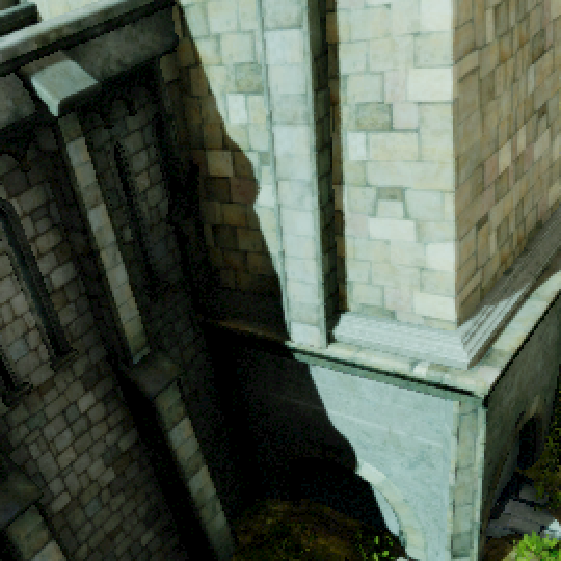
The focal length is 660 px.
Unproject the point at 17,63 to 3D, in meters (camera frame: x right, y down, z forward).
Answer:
(-3.28, -2.58, 8.54)

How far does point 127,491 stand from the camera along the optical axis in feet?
37.1

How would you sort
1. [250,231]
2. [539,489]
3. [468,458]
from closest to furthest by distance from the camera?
[468,458]
[250,231]
[539,489]

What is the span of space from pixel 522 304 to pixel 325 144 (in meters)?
4.10

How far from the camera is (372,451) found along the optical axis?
11.9 metres

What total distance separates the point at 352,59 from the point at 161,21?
304 centimetres

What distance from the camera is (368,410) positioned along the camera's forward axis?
37.8 feet

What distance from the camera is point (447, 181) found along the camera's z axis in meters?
9.38

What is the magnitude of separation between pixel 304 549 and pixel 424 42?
887 centimetres

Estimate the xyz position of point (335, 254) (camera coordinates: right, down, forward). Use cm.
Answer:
(77, -29, 1073)

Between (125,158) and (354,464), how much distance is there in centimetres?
672

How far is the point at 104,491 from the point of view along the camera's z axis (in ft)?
35.6

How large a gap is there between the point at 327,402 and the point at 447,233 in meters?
3.88

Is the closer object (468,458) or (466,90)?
(466,90)

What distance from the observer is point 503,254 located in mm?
11233

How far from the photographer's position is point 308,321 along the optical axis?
35.8 feet

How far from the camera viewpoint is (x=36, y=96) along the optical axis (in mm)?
8698

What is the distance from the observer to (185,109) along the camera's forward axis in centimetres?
1133

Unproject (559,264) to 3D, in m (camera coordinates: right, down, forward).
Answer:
(4.54, -0.09, 12.13)

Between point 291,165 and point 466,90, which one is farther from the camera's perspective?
point 291,165

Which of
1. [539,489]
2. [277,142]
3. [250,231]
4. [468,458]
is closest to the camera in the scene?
[277,142]

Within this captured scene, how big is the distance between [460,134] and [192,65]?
420 centimetres

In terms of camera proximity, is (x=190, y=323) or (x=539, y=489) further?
(x=539, y=489)
